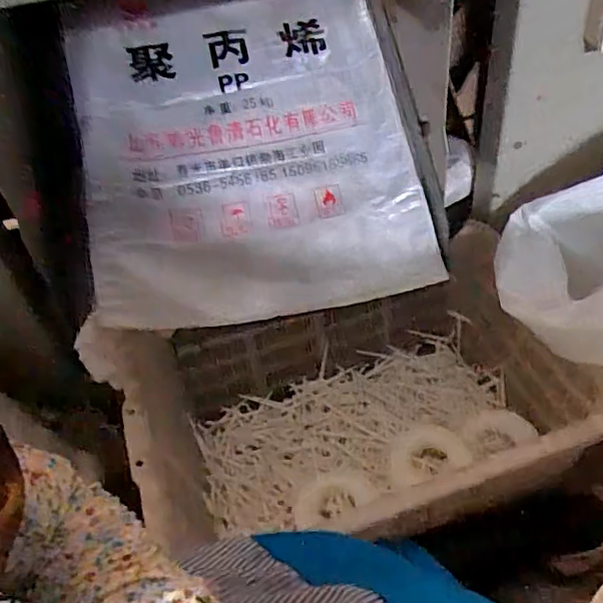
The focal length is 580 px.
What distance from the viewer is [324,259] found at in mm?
999

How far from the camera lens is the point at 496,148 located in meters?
0.974

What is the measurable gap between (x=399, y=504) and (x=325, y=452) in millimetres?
341

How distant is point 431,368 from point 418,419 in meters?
0.113

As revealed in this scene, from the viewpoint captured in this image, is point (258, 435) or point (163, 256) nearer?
point (163, 256)

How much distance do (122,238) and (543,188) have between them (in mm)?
701

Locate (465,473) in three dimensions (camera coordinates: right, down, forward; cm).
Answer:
(19.4, 20.3, 68.2)

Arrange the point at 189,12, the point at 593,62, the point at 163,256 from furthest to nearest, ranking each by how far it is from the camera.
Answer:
the point at 189,12 > the point at 163,256 > the point at 593,62

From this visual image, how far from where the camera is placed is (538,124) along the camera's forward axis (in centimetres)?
91.6

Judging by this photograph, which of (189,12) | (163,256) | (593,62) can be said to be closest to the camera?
(593,62)

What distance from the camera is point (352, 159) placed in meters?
1.033

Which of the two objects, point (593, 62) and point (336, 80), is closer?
point (593, 62)

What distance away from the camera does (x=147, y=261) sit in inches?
37.51

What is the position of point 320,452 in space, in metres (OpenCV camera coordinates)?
(0.033, 0.264, 1.014)

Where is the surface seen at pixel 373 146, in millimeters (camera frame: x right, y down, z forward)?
(127, -273, 1029)

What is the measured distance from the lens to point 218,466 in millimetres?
1035

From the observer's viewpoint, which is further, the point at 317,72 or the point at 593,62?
the point at 317,72

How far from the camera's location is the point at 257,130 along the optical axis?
3.460ft

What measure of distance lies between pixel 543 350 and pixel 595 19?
0.456m

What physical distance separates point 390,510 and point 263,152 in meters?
0.661

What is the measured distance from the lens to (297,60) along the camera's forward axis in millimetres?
1087

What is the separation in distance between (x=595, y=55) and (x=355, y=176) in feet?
1.325

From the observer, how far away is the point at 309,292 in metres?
0.975
